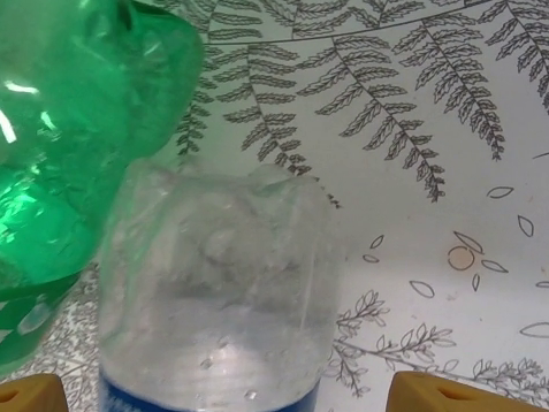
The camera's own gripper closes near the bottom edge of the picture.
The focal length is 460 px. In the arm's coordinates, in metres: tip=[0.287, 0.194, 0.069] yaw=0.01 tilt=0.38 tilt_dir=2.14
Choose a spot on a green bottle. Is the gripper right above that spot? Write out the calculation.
Green bottle: at (55, 79)
Going straight down, the gripper lands at: (227, 396)
Error right in the picture ≈ -0.037 m
Error up in the picture ≈ 0.066 m
Picture right, in the arm's axes = (cos(yaw), sin(yaw)) = (cos(0.01), sin(0.01)) = (1.000, 0.010)
Picture up, in the arm's axes = (-sin(yaw), cos(yaw)) = (-0.010, 1.000)
Move = error right × picture right + error up × picture up = -0.037 × (1.000, 0.010) + 0.066 × (-0.010, 1.000) = (-0.038, 0.066) m
Goal = tip + move = (0.287, 0.194) + (-0.038, 0.066) = (0.249, 0.260) m
Length of the move = √((-0.038)² + 0.066²) = 0.076 m
Lined up (within 0.02 m)? 0.076 ≥ 0.02, so no
